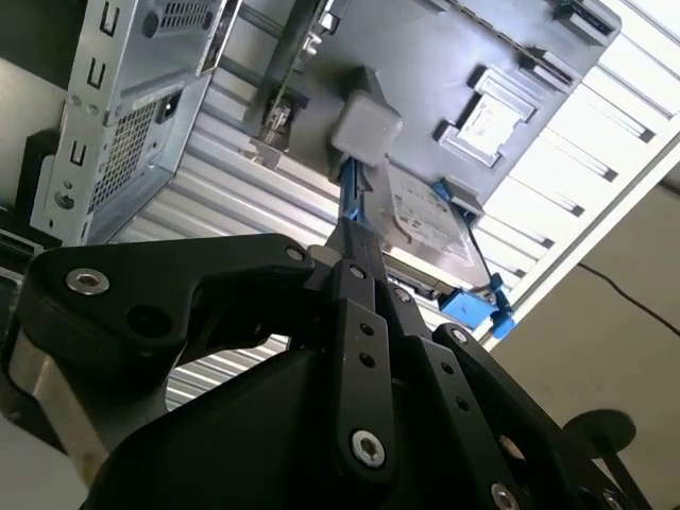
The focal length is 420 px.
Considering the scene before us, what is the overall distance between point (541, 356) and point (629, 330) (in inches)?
12.64

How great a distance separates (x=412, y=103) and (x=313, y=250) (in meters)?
0.238

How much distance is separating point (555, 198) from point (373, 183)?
0.638ft

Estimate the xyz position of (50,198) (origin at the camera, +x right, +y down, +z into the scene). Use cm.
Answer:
(-13.7, -2.7, 19.7)

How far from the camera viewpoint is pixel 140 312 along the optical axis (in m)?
0.071

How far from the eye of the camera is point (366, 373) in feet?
0.253

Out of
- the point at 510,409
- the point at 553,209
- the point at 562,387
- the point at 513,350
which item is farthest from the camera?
the point at 562,387

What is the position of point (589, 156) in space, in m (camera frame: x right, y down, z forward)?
(0.215, -0.084, 0.358)

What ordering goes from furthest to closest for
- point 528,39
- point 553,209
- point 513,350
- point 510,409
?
point 513,350 > point 553,209 > point 528,39 > point 510,409

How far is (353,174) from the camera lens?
29.2 centimetres

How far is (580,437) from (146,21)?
2210mm

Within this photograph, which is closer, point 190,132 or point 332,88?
point 332,88

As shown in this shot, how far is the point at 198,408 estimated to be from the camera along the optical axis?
2.52 inches

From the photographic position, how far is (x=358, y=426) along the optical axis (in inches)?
2.55

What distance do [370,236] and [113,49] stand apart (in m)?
0.125

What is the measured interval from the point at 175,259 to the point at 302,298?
0.116 ft

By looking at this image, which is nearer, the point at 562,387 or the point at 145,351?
the point at 145,351

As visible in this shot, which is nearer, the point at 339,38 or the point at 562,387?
the point at 339,38

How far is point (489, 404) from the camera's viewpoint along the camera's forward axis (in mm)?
99

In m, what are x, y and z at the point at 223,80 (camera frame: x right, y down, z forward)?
(-0.091, -0.137, 0.329)

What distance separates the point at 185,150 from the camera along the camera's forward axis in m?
0.358

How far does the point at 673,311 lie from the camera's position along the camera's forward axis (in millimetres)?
1473

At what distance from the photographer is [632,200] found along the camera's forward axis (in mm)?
376
